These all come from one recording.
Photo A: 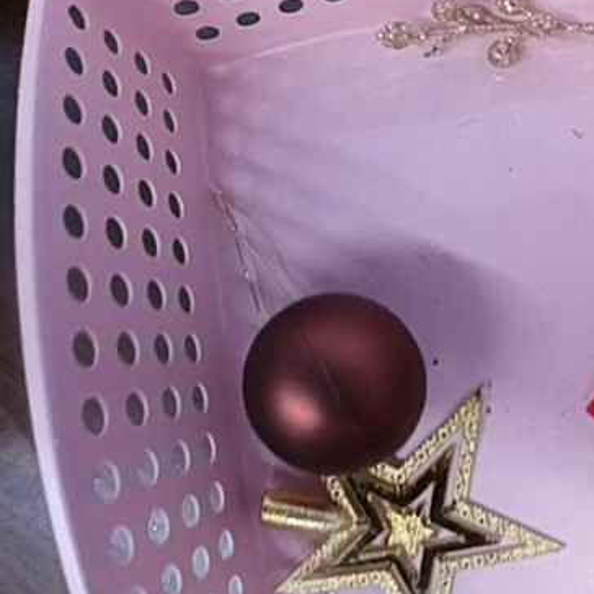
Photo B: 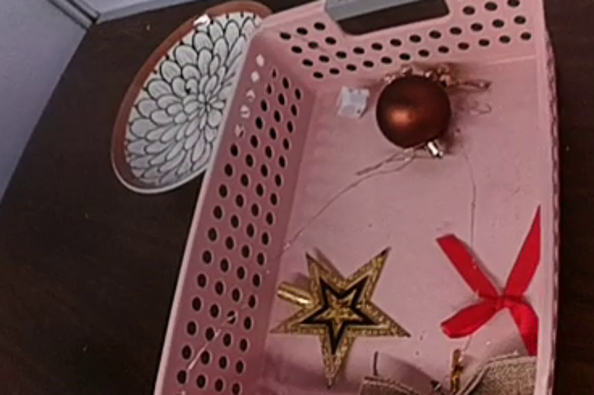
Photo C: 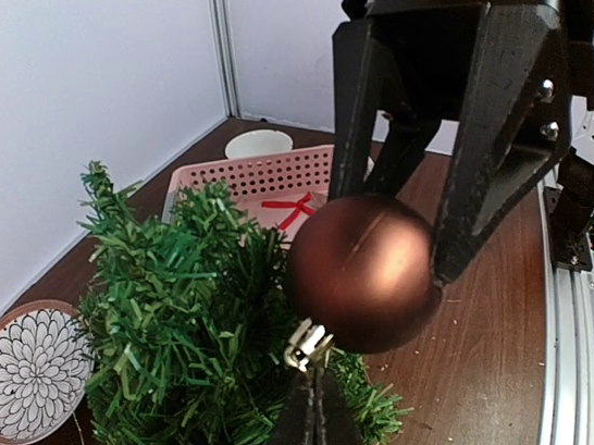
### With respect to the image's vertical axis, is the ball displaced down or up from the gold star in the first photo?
Up.

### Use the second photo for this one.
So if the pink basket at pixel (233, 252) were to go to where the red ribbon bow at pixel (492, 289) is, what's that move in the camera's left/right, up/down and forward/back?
15.7 cm to the right, then 1.6 cm down, then 4.6 cm back.

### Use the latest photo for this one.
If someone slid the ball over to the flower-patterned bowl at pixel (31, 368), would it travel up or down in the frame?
Down.

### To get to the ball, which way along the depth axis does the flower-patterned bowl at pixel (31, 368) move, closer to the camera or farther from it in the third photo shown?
Closer.

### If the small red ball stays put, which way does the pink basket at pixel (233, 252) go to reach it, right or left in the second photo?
Right.

